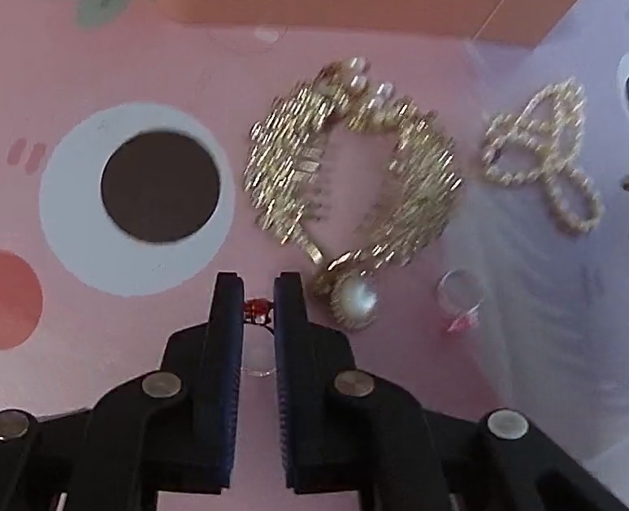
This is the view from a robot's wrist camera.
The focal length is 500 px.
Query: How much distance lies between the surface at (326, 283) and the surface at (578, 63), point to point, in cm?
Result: approximately 17.0 cm
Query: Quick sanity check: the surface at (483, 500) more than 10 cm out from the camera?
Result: nope
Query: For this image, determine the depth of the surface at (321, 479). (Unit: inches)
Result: approximately 3.0 in
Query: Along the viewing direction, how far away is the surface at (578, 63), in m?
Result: approximately 0.213 m
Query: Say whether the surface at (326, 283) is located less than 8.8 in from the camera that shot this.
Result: yep
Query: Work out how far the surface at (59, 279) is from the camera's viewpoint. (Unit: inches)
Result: approximately 5.9 in
